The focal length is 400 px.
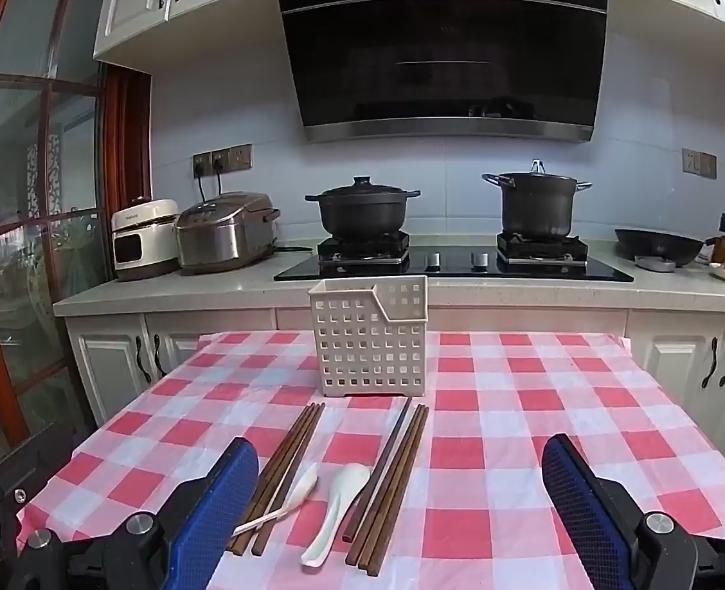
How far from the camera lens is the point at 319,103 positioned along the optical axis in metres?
1.11

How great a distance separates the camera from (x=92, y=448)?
0.41 metres

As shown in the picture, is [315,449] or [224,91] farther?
[224,91]

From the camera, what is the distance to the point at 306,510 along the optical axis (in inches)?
12.45

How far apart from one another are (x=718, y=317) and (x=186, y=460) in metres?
1.04

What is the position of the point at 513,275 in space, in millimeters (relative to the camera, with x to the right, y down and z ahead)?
(309, -44, 774)

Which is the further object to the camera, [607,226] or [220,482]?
[607,226]

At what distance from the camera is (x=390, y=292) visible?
1.828 feet

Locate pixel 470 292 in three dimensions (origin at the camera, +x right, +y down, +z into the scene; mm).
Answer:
(200, -7, 717)

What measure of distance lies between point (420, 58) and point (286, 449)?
40.83 inches

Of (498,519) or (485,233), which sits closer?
(498,519)

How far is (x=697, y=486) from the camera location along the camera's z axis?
251 mm

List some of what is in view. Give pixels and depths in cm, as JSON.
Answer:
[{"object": "red-and-white checked table", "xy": [501, 479], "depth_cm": 33.1}, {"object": "chopsticks", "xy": [286, 466], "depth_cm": 37.9}, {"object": "white perforated holder", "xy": [369, 337], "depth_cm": 49.7}]

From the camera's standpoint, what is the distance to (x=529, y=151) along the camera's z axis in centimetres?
116.8

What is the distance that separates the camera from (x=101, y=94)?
1205 mm

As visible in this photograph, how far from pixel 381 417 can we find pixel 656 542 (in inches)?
16.89

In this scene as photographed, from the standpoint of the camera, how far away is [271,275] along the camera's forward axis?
3.078ft

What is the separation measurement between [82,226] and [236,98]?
2.746 feet
